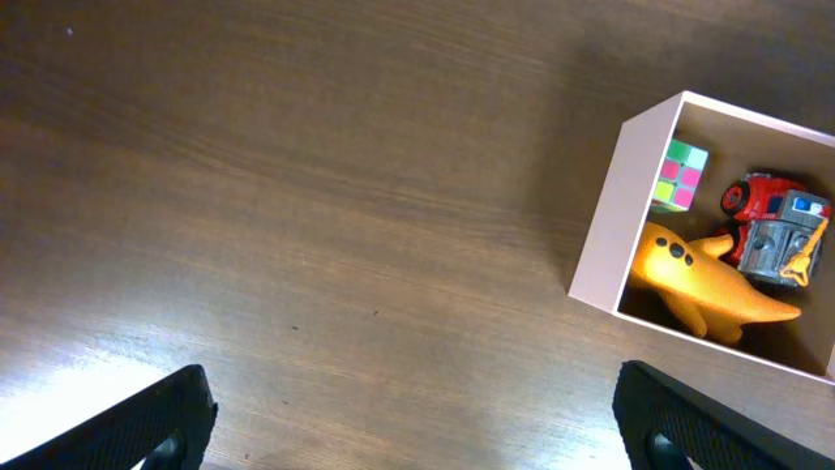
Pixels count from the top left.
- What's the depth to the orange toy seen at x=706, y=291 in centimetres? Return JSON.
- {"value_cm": 36.4}
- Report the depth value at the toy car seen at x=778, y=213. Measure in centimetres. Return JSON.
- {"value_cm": 36.8}
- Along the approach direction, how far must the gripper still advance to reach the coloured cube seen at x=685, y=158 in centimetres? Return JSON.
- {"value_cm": 29.7}
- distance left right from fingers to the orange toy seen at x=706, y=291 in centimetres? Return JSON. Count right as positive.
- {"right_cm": 24.9}
